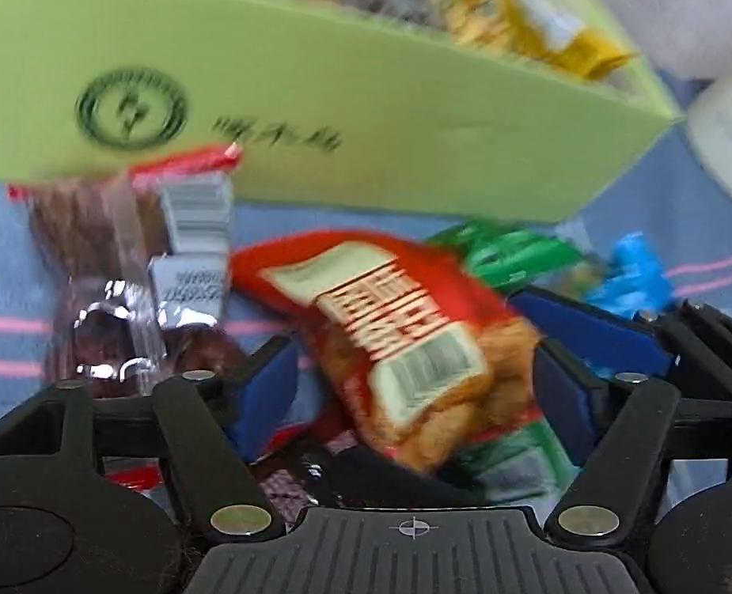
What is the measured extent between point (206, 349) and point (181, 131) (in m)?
0.071

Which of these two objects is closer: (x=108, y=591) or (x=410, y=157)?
(x=108, y=591)

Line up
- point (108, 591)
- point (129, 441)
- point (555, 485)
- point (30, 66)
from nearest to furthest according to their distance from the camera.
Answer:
point (108, 591)
point (129, 441)
point (30, 66)
point (555, 485)

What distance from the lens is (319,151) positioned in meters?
0.205

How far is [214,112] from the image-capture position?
175mm

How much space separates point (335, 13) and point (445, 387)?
0.363ft

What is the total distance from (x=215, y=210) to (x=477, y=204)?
0.130m

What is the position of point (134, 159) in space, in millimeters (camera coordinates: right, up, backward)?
(-78, 43, -183)

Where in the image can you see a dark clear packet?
(117, 269)

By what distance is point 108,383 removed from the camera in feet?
0.474

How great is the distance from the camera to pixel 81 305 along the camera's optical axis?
14.5 cm

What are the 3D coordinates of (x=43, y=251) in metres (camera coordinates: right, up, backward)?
(-0.093, 0.010, -0.151)

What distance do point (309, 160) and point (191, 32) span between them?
0.238 ft

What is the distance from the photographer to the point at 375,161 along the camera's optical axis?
218 millimetres

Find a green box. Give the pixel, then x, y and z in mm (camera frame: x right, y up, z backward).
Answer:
(283, 87), at (-26, 64, -173)

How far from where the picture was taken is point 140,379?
14.7 centimetres

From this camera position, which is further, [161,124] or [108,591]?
[161,124]

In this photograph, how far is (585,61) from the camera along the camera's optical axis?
251 mm

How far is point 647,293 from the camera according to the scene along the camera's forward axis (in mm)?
228
